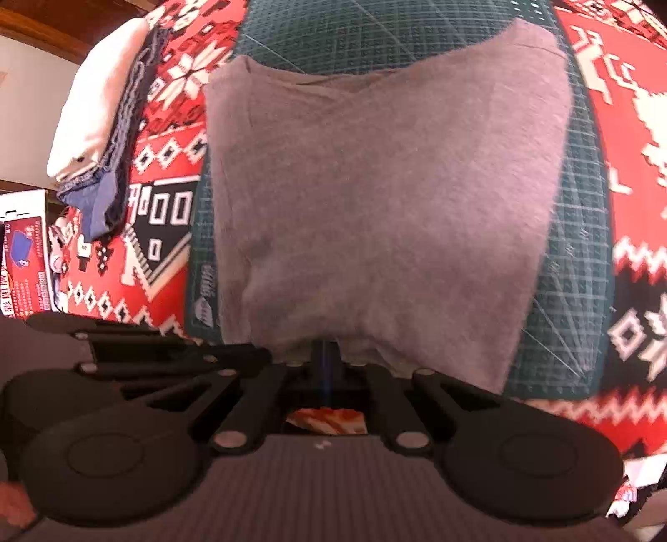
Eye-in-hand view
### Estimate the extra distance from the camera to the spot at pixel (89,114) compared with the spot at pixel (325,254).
64 millimeters

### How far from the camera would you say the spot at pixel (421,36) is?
171 millimeters

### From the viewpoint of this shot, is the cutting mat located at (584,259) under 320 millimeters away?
Yes

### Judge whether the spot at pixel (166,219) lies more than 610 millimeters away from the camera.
No

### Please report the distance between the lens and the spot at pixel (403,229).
162 millimeters

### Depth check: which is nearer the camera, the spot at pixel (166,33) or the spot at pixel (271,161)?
The spot at pixel (271,161)

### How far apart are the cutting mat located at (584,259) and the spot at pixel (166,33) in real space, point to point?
502 millimeters

